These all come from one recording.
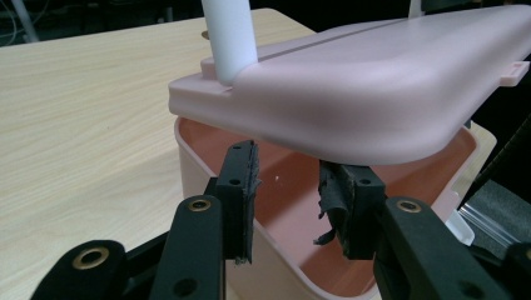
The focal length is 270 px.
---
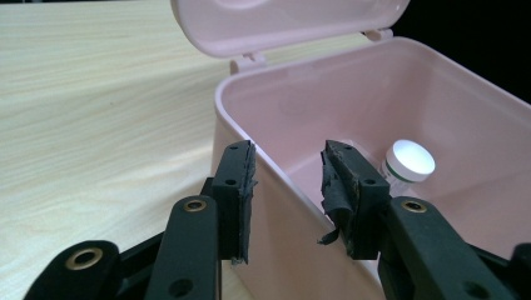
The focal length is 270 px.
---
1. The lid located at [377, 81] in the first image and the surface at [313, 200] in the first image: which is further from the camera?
surface at [313, 200] in the first image
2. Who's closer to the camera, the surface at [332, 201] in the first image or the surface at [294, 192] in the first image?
surface at [332, 201] in the first image
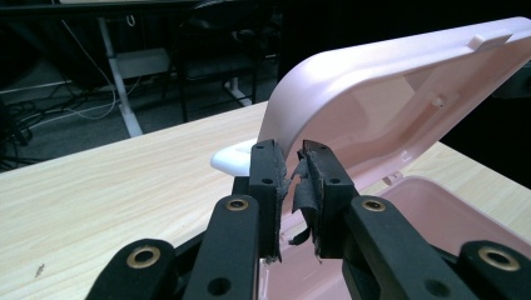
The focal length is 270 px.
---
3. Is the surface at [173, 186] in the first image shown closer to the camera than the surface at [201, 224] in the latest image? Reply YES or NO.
YES.
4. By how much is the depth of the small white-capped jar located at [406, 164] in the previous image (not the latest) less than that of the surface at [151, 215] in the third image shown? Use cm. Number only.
14.1
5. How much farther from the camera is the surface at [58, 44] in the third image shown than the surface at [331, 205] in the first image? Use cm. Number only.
148.5
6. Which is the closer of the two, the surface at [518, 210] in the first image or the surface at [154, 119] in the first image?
surface at [154, 119] in the first image
